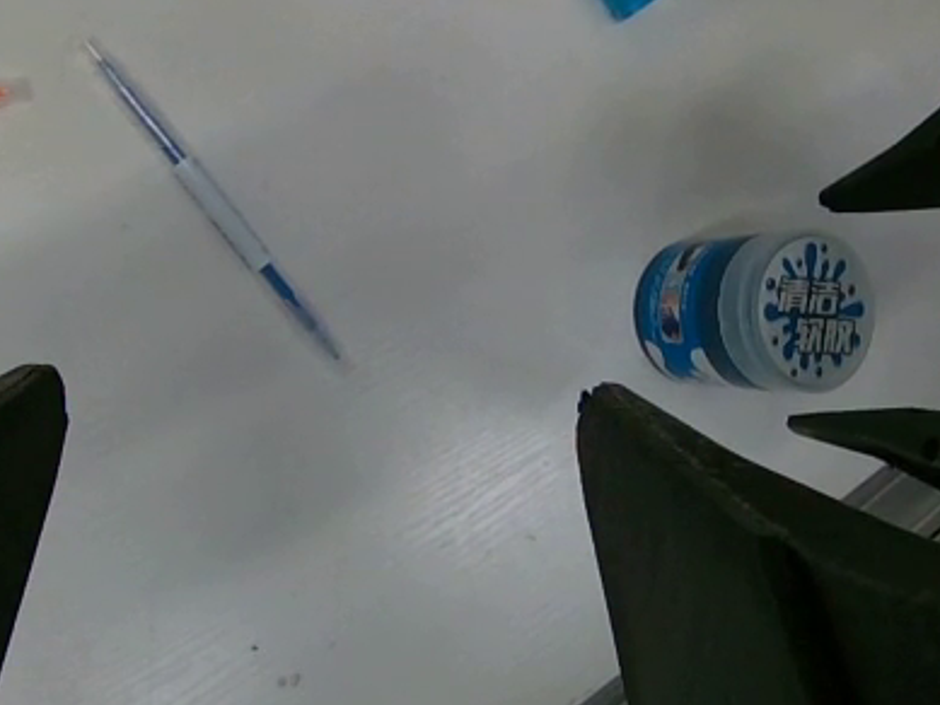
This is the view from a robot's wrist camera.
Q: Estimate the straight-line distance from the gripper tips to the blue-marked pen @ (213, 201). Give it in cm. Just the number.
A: 20.7
